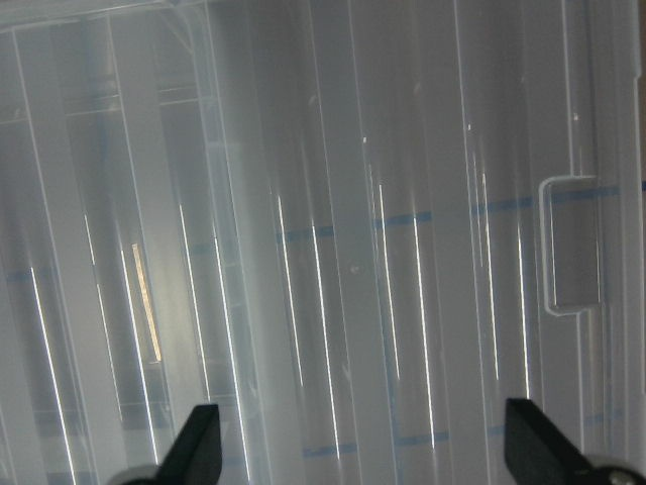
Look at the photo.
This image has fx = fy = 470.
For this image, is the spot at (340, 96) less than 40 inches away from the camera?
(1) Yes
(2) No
1
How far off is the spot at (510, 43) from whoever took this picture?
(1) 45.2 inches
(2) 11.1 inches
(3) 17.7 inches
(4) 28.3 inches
3
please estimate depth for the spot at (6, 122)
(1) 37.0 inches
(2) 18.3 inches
2
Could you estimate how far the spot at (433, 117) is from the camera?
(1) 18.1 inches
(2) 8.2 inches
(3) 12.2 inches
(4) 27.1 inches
1
